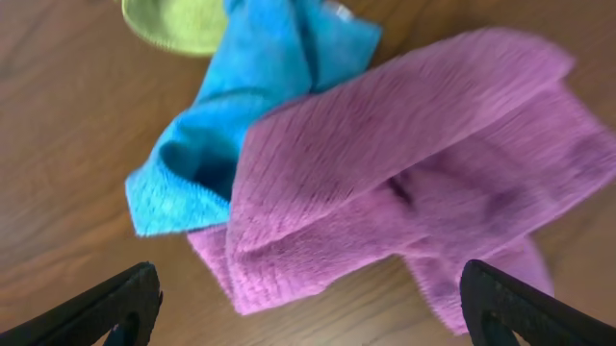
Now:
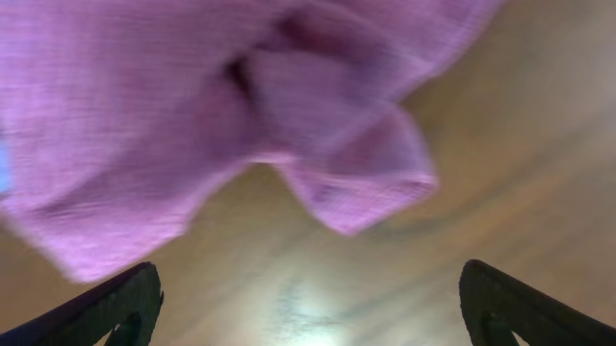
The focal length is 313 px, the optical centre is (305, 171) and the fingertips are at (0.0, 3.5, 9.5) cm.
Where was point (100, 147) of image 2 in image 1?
[297, 219]
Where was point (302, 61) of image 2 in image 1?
[450, 185]
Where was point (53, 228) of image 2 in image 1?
[246, 268]
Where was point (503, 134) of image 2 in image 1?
out of view
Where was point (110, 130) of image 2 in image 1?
[306, 209]
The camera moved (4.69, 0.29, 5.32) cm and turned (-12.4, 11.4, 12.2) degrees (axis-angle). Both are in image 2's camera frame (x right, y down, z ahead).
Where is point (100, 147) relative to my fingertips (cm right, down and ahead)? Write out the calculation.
Same point in image 1: (297, 219)
Lens distortion: small
Without the rotation = (297, 219) rotated by (12.4, -11.4, -12.2) degrees = (237, 159)
Parallax in x = 237 - 100 = 137 px
Pixels from centre = 237 - 305 = -68 px
Depth = (focal length * move right - pixels from centre * move ahead) / parallax = (313 * 4.69 - (-68) * 5.32) / 137 = (1467.97 - (-361.76)) / 137 = 1829.73 / 137 = 13.4 cm
Right of the camera = (x - centre x) * depth / focal length = (100 - 305) * 13.4 / 313 = -8.8 cm
Down from the camera = (y - centre y) * depth / focal length = (147 - 171) * 13.4 / 313 = -1.0 cm
Offset = (right, down, depth) - fingertips = (-8.8, -1.0, 13.4) - (0.0, 3.5, 9.5) = (-8.8, -4.5, 3.9) cm
Between the fingers? no
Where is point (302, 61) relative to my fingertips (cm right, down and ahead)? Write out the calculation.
Same point in image 1: (450, 185)
Lens distortion: small
Without the rotation = (450, 185) rotated by (12.4, -11.4, -12.2) degrees = (375, 95)
Parallax in x = 375 - 302 = 73 px
Pixels from centre = 375 - 305 = 70 px
Depth = (focal length * move right - pixels from centre * move ahead) / parallax = (313 * 4.69 - 70 * 5.32) / 73 = (1467.97 - 372.4) / 73 = 1095.57 / 73 = 15.0 cm
Right of the camera = (x - centre x) * depth / focal length = (302 - 305) * 15.0 / 313 = -0.1 cm
Down from the camera = (y - centre y) * depth / focal length = (61 - 171) * 15.0 / 313 = -5.3 cm
Offset = (right, down, depth) - fingertips = (-0.1, -5.3, 15.0) - (0.0, 3.5, 9.5) = (-0.1, -8.8, 5.5) cm
Between the fingers? no
